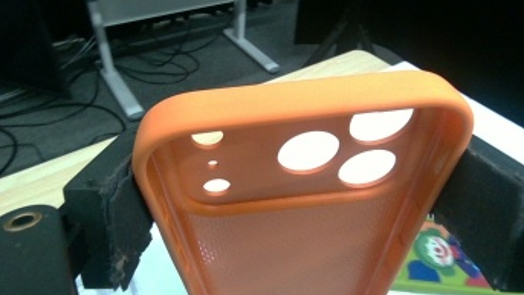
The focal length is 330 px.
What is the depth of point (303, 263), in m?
0.11
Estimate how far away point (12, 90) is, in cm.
144.8
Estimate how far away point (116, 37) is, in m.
1.86
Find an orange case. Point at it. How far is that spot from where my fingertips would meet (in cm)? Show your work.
Where the fingertips would meet: at (292, 141), depth ≈ 11.4 cm
Orange case: at (294, 237), depth ≈ 9.7 cm
Forward = object depth − fingertip depth = 9.7 − 11.4 = -1.7 cm
Right of the fingertips ≈ -0.1 cm
Down from the fingertips ≈ 2.7 cm
Straight-line distance = √(forward² + right² + down²) = √((-1.7)² + (-0.1)² + 2.7²) = 3.2 cm
